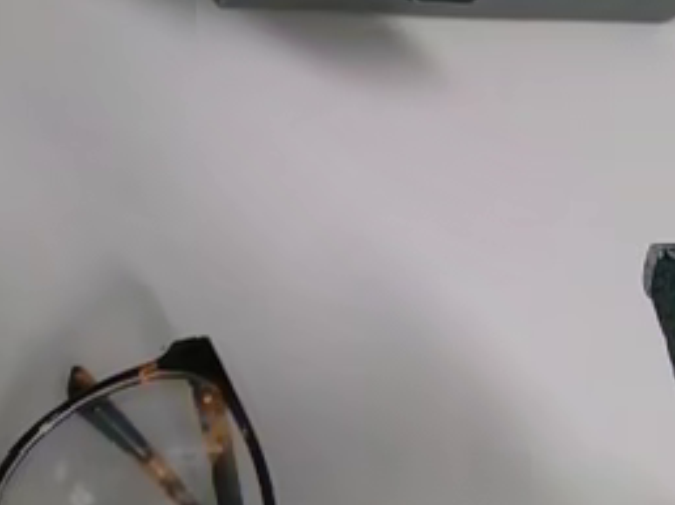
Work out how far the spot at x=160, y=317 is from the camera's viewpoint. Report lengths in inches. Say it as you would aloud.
Seven inches

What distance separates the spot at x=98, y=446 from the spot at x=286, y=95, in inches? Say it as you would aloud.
Four inches

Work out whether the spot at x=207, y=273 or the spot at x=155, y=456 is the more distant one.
The spot at x=207, y=273

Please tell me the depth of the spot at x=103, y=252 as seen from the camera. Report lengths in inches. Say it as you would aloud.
Eight inches

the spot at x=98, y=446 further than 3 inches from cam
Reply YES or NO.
YES

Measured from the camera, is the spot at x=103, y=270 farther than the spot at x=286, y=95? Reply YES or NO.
NO

